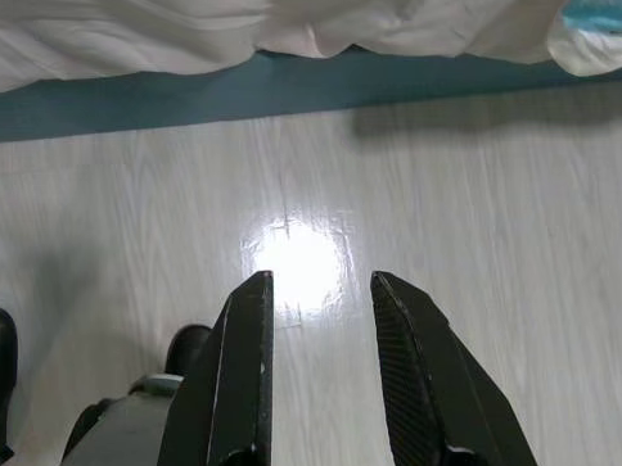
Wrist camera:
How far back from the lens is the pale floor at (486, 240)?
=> 708 mm
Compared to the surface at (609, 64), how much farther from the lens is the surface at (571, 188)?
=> 397 mm
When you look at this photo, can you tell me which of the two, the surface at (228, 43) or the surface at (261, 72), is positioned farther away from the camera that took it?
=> the surface at (261, 72)
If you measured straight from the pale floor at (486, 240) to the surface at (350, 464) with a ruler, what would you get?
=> 342 mm
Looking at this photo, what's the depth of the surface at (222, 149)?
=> 646 mm
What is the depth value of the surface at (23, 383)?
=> 589 mm
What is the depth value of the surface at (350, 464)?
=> 656 mm
